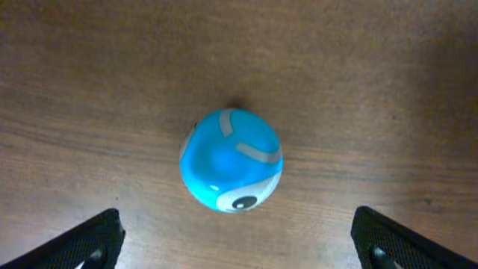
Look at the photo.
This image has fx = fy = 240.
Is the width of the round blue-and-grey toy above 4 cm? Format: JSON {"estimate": true}
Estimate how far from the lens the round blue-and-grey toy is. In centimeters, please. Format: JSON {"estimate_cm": 12.0}
